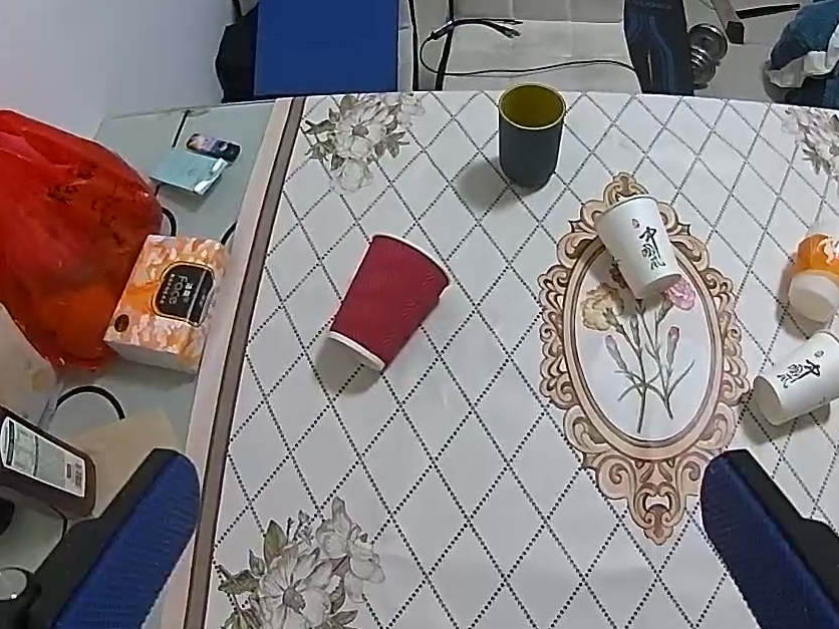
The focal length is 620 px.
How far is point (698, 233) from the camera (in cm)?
65.3
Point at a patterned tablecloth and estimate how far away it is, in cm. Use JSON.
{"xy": [444, 476], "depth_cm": 53.4}
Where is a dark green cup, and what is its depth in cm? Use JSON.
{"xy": [531, 134], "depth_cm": 61.7}
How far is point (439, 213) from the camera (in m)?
0.69
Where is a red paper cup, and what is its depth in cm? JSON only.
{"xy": [385, 302], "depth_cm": 56.4}
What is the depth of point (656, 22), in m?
1.71
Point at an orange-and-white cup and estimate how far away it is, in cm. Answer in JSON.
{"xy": [825, 275], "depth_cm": 54.8}
